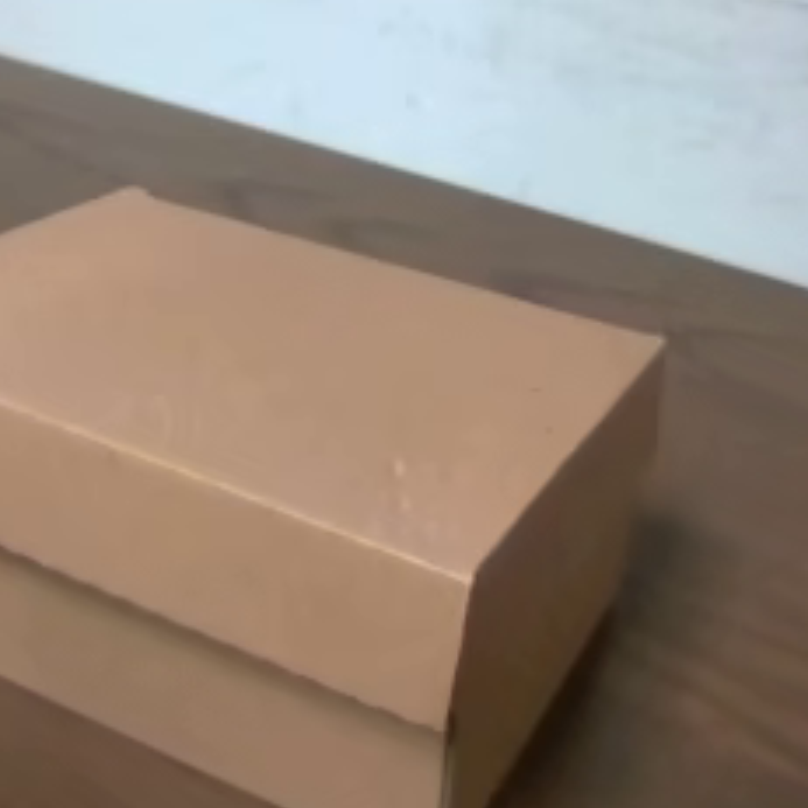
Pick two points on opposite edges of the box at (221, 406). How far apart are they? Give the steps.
Physical span ~ 15.4 cm
Edges: (83, 712), (297, 241)
Apparent span = sqrt((297 - 83)**2 + (712 - 241)**2) = 517 px
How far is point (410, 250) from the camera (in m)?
0.615
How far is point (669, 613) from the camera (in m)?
0.386
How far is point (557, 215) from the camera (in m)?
0.675
